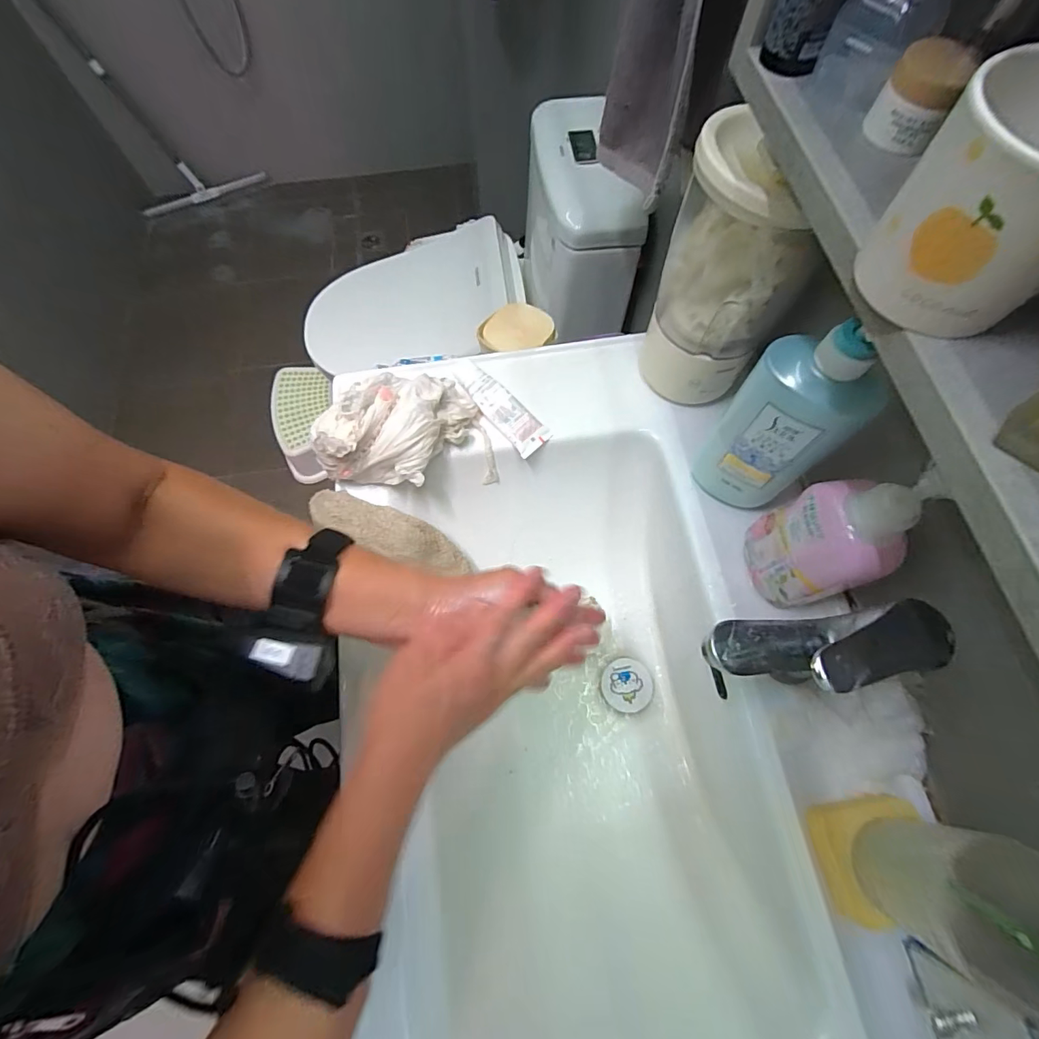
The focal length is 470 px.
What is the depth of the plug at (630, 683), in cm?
58.9
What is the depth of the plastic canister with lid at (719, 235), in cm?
45.8
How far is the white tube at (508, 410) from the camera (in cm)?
55.3
